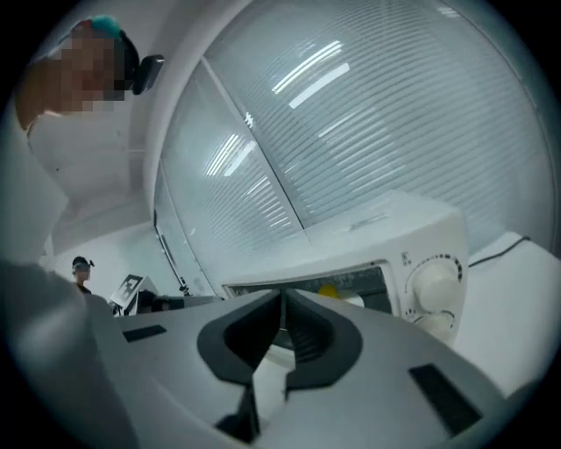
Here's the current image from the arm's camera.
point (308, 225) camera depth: 43.8 centimetres
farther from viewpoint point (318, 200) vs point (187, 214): point (187, 214)
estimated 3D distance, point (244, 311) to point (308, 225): 39.1 centimetres
